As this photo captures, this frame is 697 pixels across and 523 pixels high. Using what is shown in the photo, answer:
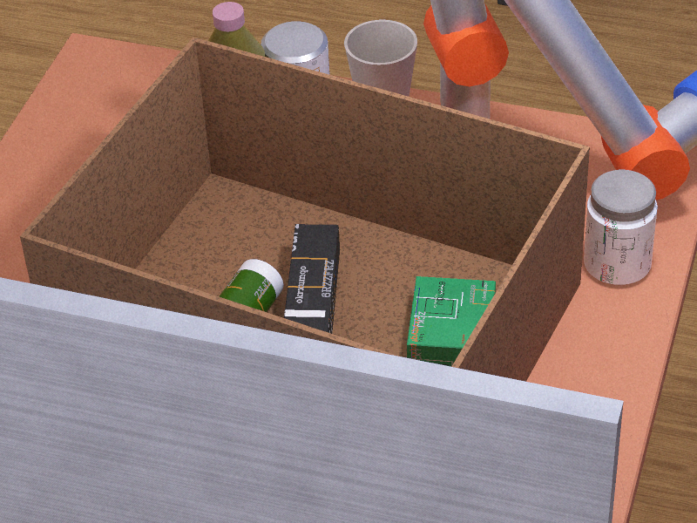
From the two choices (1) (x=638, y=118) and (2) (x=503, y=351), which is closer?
(2) (x=503, y=351)

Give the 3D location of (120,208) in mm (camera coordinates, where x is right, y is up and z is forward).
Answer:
(-211, 49, 1733)

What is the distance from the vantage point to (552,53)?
170.8 centimetres

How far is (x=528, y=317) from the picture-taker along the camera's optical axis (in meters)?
1.619

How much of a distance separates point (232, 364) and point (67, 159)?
71.4 cm

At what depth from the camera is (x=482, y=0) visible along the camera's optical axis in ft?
5.706

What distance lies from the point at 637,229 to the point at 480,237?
0.508ft

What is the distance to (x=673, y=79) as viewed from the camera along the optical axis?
3081mm

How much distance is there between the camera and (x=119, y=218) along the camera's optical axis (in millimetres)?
1737

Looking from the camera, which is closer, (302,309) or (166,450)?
(166,450)

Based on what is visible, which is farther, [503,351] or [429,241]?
[429,241]

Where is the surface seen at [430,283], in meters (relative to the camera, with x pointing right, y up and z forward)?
(0.076, -0.020, 1.729)

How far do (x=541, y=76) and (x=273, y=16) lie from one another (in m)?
0.487

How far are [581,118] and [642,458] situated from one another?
0.451 metres

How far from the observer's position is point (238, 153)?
1.853 metres

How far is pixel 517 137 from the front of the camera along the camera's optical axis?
166.9 cm

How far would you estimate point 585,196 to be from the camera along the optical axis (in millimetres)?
1681
